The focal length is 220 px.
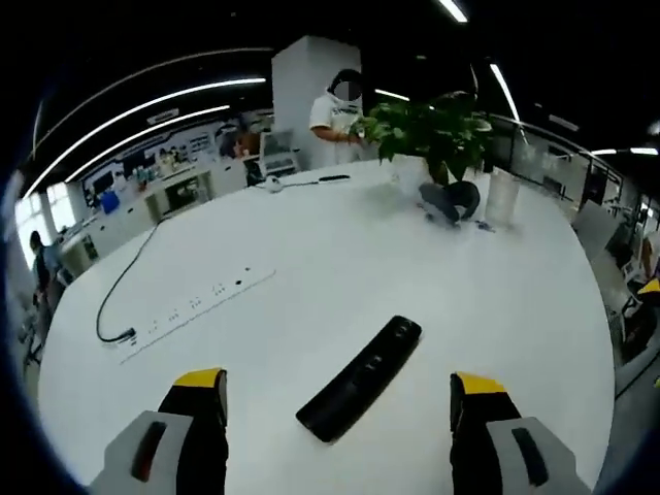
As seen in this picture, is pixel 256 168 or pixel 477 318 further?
pixel 256 168

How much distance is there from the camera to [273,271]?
0.33 m

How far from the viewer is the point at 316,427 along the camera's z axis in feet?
0.45

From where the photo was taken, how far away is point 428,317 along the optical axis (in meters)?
0.24

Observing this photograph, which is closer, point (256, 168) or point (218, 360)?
point (218, 360)

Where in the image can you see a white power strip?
(196, 309)

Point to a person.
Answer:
(337, 113)

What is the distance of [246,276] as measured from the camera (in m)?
0.32

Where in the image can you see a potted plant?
(433, 134)

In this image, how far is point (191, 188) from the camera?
8.365ft

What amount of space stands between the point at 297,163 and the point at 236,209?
2132 millimetres

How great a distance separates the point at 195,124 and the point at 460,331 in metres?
4.97

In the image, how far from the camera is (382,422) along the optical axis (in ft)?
0.49

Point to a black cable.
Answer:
(100, 314)

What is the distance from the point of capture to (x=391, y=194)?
618 millimetres

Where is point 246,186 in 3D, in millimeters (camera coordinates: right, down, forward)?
(-1048, -878, 2155)

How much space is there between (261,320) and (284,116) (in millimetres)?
3336

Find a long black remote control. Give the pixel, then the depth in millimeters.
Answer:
(360, 378), 174 millimeters

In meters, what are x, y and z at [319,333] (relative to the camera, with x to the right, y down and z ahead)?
(-0.024, 0.076, 0.232)

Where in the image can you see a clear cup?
(501, 196)

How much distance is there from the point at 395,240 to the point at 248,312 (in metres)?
0.28

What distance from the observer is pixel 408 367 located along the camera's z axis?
191 mm
